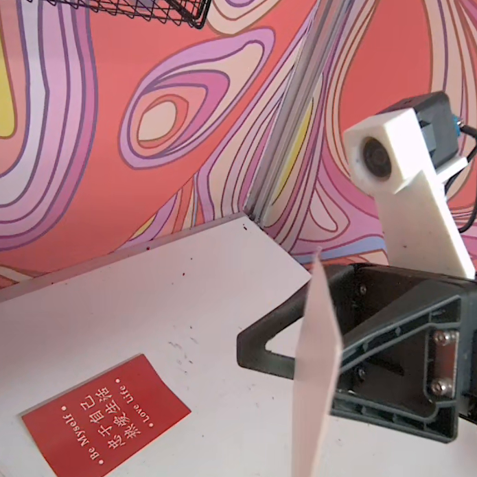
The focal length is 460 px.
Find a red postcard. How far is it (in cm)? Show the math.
Pixel: (93, 425)
Endpoints: (82, 384), (131, 455)
Apparent span = sqrt((131 - 82)^2 + (455 - 384)^2) = 86 px
True span ≈ 9.2 cm
Distance = focal length * true span / apparent span = 460 * 9.2 / 86 = 49.2 cm
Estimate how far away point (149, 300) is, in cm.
63.0
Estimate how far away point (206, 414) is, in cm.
53.8
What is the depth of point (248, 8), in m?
0.618
